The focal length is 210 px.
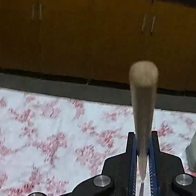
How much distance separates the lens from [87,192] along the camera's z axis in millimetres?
75

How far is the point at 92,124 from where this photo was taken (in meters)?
0.386

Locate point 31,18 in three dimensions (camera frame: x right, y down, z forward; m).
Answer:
(-0.488, -0.541, 1.392)

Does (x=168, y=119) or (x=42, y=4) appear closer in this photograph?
(x=168, y=119)

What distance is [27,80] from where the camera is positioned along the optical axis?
1654 mm

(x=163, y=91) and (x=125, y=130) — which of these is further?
(x=163, y=91)

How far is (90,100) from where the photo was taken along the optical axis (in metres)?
1.508

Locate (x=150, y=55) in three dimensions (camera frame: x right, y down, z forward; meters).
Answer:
(0.362, -0.292, 1.433)

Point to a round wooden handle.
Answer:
[143, 98]

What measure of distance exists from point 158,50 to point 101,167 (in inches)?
48.87

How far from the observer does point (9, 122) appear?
369 mm

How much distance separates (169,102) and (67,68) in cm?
79.7

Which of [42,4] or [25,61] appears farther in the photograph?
[25,61]

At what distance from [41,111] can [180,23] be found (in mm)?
1194

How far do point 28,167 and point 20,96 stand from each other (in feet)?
0.594

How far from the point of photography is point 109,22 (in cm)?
134.4

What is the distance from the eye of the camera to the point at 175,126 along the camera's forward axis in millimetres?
390

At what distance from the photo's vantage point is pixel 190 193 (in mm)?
67
